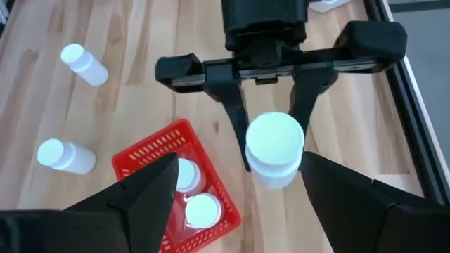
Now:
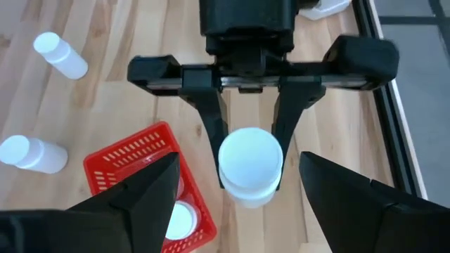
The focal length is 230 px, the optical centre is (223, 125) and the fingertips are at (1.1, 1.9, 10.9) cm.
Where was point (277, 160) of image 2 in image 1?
[298, 139]
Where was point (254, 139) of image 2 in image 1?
[276, 122]
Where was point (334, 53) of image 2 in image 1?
[344, 38]
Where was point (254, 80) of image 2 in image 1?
[271, 70]
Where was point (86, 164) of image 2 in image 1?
[115, 163]
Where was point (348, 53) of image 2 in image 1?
[357, 37]
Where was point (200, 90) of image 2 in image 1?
[222, 83]
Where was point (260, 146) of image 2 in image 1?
[282, 128]
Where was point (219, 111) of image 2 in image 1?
[240, 101]
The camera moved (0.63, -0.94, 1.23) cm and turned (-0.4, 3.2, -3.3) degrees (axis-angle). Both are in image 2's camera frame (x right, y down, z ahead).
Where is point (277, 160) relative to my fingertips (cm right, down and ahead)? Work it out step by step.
Same point in image 1: (298, 139)
Lens distortion: small
Without the rotation = (298, 139) rotated by (0.4, -3.2, 3.3) degrees = (283, 141)
Parallax in y = 141 - 160 = -19 px
Pixels from centre = 141 - 125 = 16 px
Depth = (focal length * move down - pixels from centre * move ahead) / parallax = (230 * (-0.94) - 16 * 1.23) / (-19) = (-216.2 - 19.68) / (-19) = -235.88 / (-19) = 12.4 cm
Right of the camera = (x - centre x) * depth / focal length = (277 - 223) * 12.4 / 230 = 2.9 cm
Down from the camera = (y - centre y) * depth / focal length = (160 - 125) * 12.4 / 230 = 1.9 cm
From the fingertips = (right, down, depth) - fingertips = (2.9, 1.9, 12.4) - (1.1, 1.9, 10.9) = (1.8, 0.0, 1.5) cm
Between the fingers? maybe
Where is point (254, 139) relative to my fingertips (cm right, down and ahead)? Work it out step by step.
Same point in image 1: (276, 122)
Lens distortion: small
Without the rotation = (276, 122) rotated by (0.4, -3.2, 3.3) degrees = (263, 123)
Parallax in y = 123 - 139 = -16 px
Pixels from centre = 123 - 125 = -2 px
Depth = (focal length * move down - pixels from centre * move ahead) / parallax = (230 * (-0.94) - (-2) * 1.23) / (-16) = (-216.2 - (-2.46)) / (-16) = -213.74 / (-16) = 13.4 cm
Right of the camera = (x - centre x) * depth / focal length = (254 - 223) * 13.4 / 230 = 1.8 cm
Down from the camera = (y - centre y) * depth / focal length = (139 - 125) * 13.4 / 230 = 0.8 cm
From the fingertips = (right, down, depth) - fingertips = (1.8, 0.8, 13.4) - (1.1, 1.9, 10.9) = (0.7, -1.1, 2.5) cm
Between the fingers? no
